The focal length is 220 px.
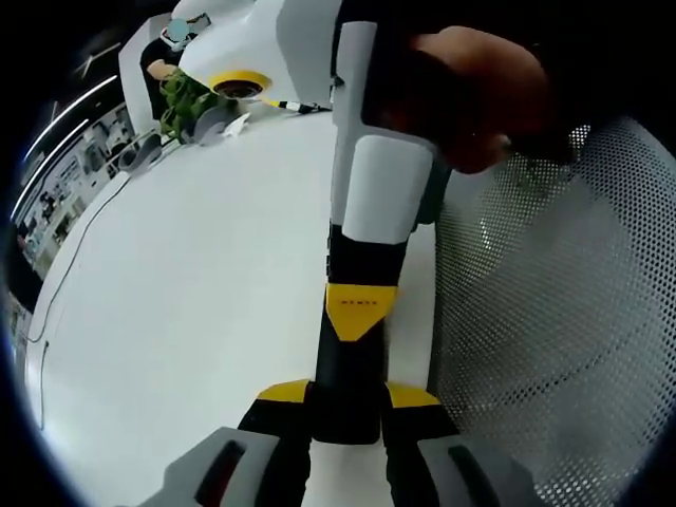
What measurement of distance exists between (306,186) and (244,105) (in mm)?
455

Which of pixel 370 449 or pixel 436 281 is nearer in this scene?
pixel 370 449

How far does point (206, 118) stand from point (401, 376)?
57.4cm

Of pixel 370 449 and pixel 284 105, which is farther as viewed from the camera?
pixel 284 105

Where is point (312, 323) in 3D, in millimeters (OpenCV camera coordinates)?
(-25, 36, 148)

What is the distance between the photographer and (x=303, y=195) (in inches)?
9.12

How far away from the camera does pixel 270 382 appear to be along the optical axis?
12.3 cm

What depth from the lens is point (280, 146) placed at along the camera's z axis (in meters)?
0.32

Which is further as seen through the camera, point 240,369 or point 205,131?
point 205,131

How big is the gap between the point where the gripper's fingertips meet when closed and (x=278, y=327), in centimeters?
5.2

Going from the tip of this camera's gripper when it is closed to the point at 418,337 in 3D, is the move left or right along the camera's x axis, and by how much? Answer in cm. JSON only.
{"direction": "right", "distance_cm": 4.9}

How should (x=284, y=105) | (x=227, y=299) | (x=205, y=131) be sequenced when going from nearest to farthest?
(x=227, y=299)
(x=205, y=131)
(x=284, y=105)

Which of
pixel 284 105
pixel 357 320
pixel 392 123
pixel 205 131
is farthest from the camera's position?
pixel 284 105

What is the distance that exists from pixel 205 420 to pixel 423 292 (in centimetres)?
18.4

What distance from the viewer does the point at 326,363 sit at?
4.49 inches

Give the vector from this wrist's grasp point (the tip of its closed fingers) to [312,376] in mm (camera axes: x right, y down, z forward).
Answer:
(-20, 16, 2)

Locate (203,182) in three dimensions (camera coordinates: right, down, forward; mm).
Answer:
(-224, -136, 271)

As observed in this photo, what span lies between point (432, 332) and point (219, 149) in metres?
0.48

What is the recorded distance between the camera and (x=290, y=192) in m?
0.24

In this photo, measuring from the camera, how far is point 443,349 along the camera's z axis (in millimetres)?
134

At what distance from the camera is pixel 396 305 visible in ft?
0.51

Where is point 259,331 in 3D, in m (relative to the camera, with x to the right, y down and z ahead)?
(-0.063, 0.042, 0.143)

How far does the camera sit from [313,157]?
0.29m

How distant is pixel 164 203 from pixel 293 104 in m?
0.36

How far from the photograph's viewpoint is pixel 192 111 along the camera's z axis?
35.0cm

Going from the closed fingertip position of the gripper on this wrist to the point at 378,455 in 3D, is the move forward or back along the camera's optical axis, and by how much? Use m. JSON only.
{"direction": "back", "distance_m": 0.028}

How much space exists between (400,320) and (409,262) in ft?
0.17
